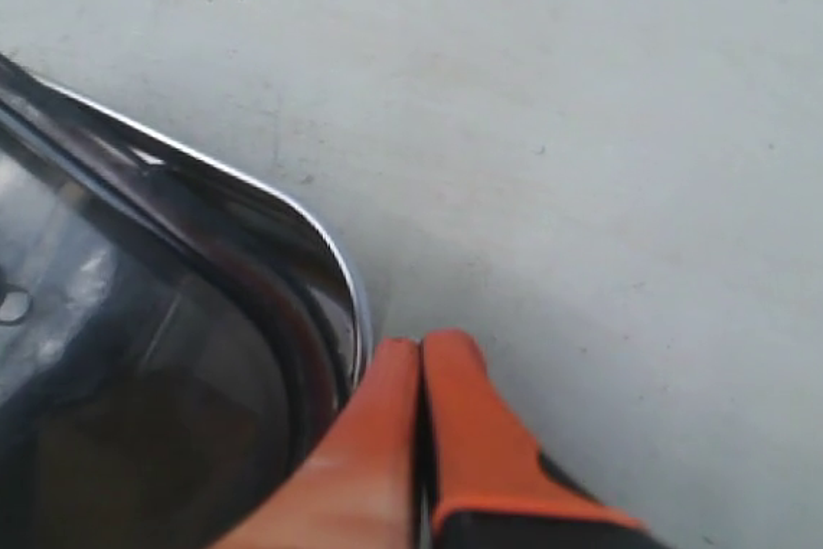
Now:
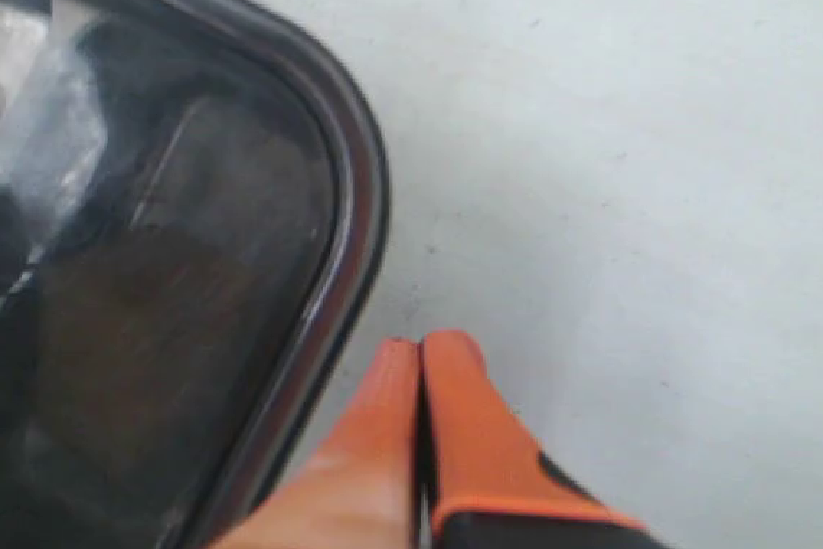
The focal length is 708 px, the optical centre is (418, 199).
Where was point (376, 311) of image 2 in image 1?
hidden
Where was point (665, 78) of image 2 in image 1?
[677, 202]
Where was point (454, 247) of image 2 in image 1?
hidden
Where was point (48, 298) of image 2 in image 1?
[55, 447]
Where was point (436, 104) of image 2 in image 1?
[444, 234]
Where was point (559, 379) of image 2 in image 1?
hidden
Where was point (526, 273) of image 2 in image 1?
[544, 410]
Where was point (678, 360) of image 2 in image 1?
[714, 508]
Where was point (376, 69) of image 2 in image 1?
[385, 202]
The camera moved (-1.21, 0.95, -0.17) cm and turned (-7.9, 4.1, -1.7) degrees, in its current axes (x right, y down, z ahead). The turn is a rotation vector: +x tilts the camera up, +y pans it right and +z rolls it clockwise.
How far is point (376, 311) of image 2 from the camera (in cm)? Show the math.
In image 1: hidden, so can't triangulate
Depth by eye ~ 20.2 cm
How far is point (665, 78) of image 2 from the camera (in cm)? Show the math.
In image 1: (677, 202)
Lens distortion: small
With the camera's turn undone = (677, 202) rotated by (7.9, -4.1, 1.7) degrees = (624, 112)
Disparity in x = 624 - 665 = -41 px
Pixels from centre = 624 - 418 = 206 px
Depth = (focal length * move right - pixels from centre * move ahead) / disparity = (708 * (-1.21) - 206 * (-0.17)) / (-41) = (-856.68 - (-35.02)) / (-41) = -821.66 / (-41) = 20.0 cm
